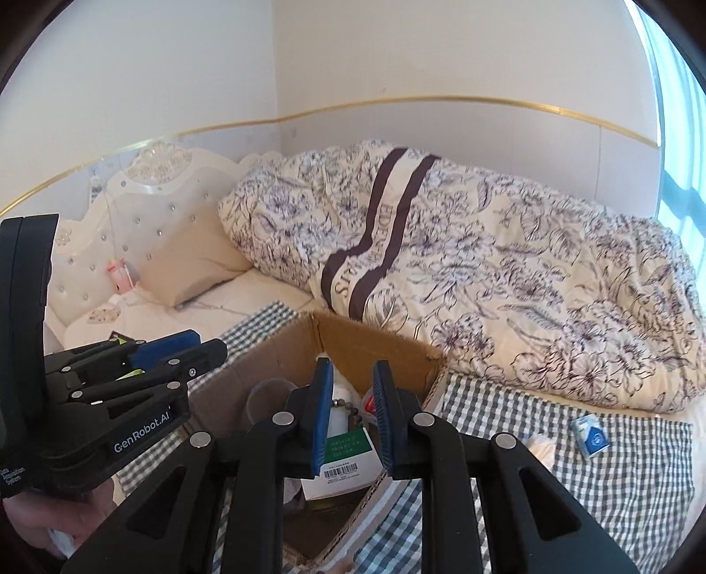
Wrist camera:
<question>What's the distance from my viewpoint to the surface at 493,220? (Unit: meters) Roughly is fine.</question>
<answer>From the viewpoint of this photo, the surface at 493,220 is 0.62 m away.</answer>
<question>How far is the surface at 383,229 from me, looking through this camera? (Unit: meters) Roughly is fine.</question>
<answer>Seen from the camera, the surface at 383,229 lies at a depth of 0.73 m.</answer>
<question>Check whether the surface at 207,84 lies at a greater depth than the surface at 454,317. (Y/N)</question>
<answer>Y</answer>
